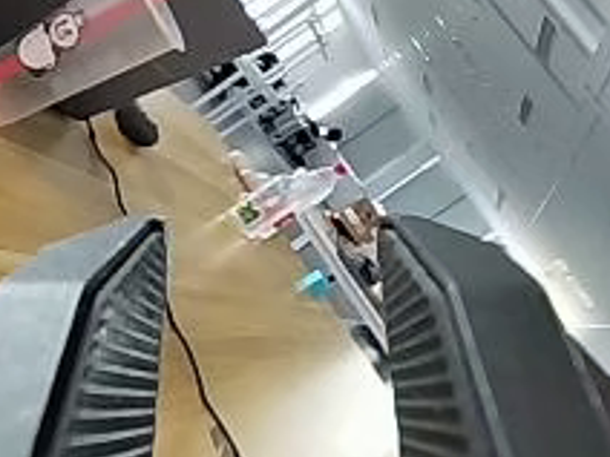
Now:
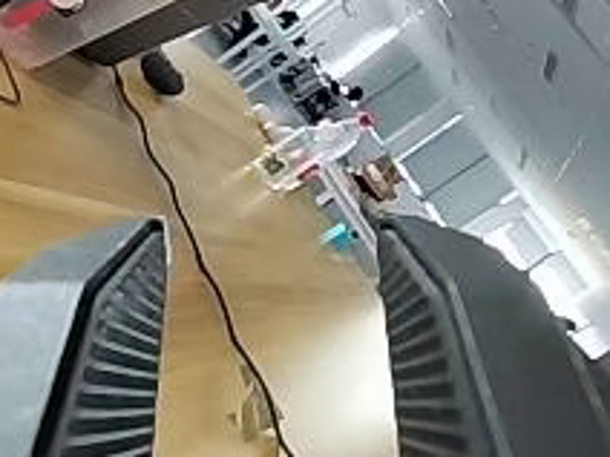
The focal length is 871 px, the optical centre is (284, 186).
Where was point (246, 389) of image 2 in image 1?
[215, 452]
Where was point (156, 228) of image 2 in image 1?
on the gripper
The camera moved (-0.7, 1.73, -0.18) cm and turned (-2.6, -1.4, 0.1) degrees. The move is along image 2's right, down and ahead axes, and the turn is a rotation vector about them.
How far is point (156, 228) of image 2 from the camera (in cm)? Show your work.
In image 1: it moves with the camera, so can't triangulate
Estimated depth ≈ 9.9 cm
